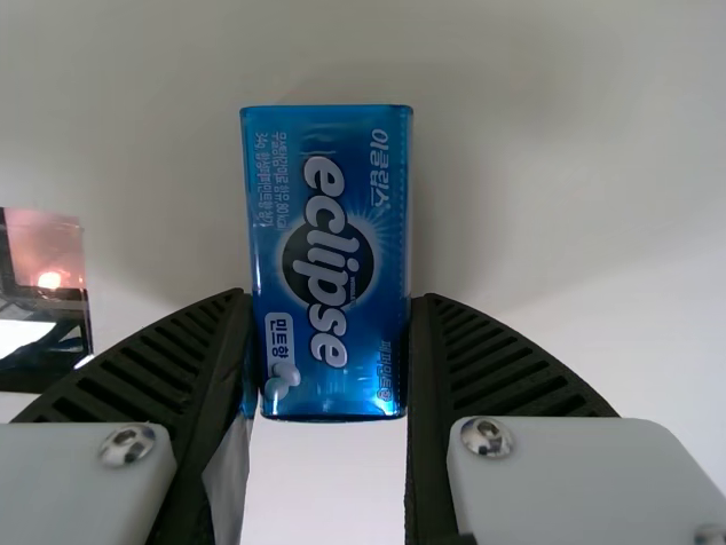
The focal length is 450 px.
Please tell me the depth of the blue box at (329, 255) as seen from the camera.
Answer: ~0.105 m
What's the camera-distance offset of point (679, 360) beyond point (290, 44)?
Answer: ~0.037 m
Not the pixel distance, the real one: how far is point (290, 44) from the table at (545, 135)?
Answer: ~0.070 m
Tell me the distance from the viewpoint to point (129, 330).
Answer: ~0.131 m
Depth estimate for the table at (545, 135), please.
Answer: ~0.117 m
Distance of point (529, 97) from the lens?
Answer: ~0.114 m
